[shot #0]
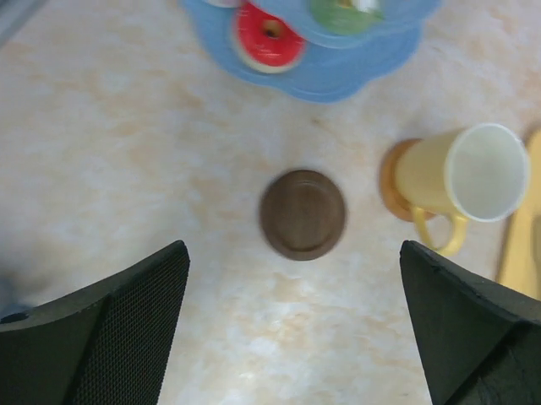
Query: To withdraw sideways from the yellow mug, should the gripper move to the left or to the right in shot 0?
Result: left
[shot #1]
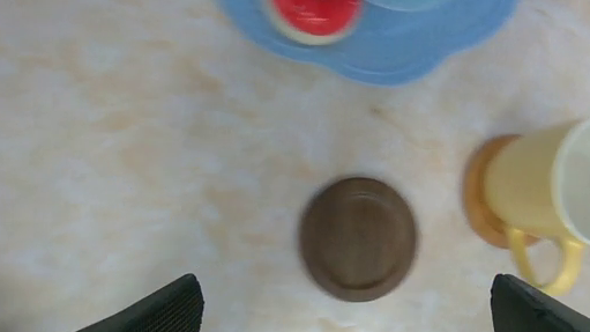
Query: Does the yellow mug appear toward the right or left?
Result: right
